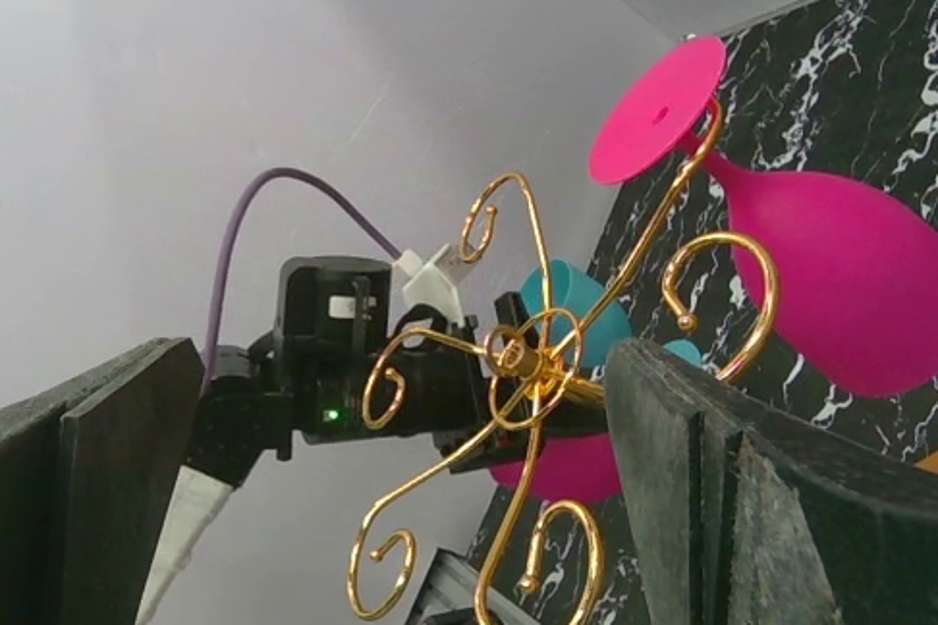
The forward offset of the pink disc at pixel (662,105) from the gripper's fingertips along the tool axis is seventeen centimetres.
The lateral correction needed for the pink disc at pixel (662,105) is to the right.
